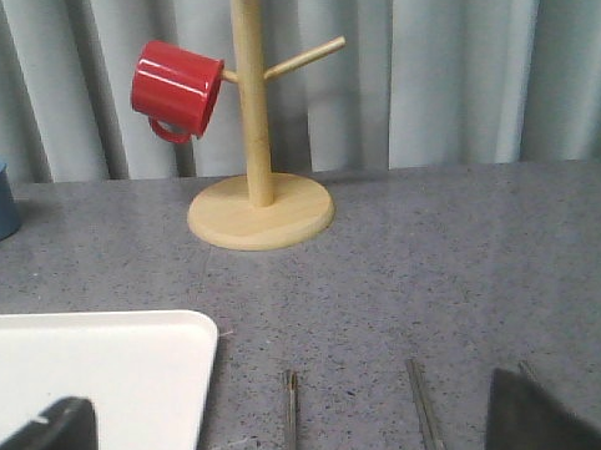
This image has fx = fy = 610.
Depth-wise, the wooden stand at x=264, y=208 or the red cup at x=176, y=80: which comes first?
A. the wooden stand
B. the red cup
B

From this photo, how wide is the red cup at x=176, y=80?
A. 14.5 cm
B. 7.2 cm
B

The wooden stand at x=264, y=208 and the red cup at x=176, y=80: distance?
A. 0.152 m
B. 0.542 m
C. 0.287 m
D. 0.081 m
A

